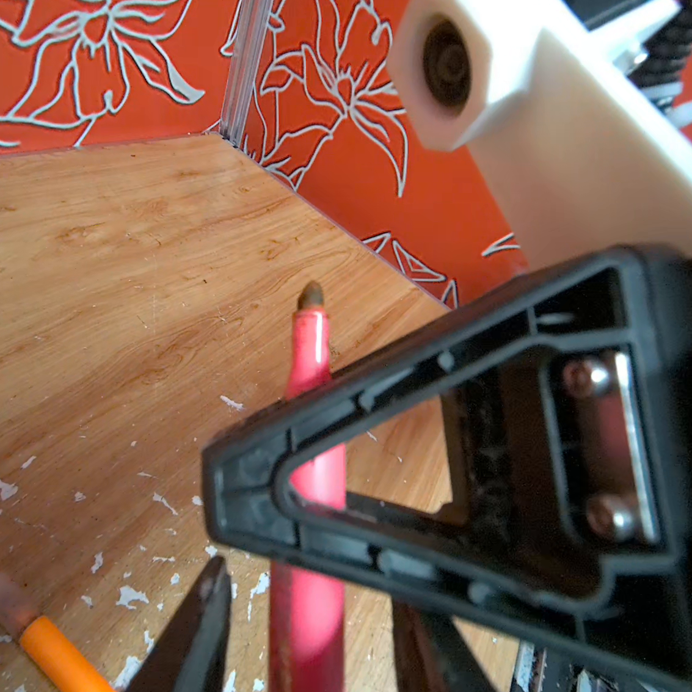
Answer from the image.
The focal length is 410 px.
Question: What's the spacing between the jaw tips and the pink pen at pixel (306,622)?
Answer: 1.2 cm

